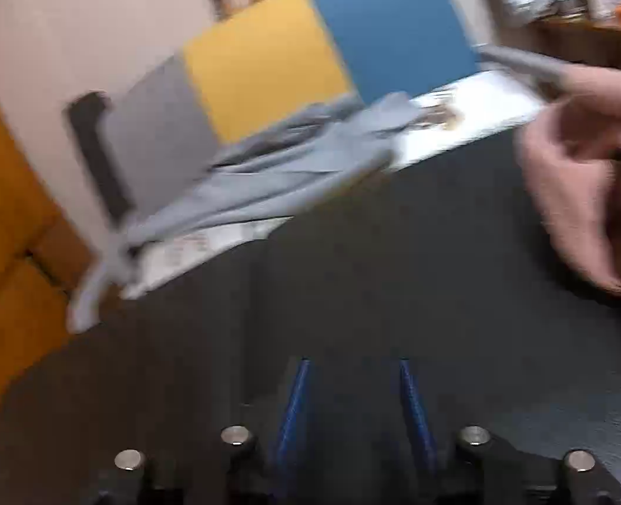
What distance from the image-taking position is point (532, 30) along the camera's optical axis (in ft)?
2.918

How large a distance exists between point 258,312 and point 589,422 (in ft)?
0.843

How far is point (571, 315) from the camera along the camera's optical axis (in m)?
0.179

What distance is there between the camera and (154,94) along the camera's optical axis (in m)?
0.935

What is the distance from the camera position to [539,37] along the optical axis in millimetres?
895

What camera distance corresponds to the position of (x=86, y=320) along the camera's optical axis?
28.76 inches

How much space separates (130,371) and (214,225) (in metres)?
0.499

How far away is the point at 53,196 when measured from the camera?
1.294 meters

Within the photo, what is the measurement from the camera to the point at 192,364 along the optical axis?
0.990 ft

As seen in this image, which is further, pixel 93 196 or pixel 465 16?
pixel 93 196

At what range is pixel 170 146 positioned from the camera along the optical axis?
38.46 inches

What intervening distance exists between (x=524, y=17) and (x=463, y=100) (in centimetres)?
56.1

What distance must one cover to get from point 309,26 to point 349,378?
90.0 centimetres

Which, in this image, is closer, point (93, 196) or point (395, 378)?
point (395, 378)

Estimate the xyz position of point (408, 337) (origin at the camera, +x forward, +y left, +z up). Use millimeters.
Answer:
(222, -62, -54)

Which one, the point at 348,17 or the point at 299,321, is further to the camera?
the point at 348,17

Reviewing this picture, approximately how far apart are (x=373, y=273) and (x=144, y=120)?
3.225 feet

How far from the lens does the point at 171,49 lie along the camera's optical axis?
1.033 metres

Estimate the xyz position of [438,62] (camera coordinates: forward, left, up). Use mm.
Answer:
(819, -322, 507)

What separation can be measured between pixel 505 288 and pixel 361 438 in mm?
136

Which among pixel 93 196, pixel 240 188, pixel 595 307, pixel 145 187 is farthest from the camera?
pixel 93 196

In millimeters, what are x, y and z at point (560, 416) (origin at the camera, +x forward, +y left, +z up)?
(140, -128, -85)

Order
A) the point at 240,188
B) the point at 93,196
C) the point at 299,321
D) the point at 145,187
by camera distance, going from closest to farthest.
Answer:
the point at 299,321 → the point at 240,188 → the point at 145,187 → the point at 93,196
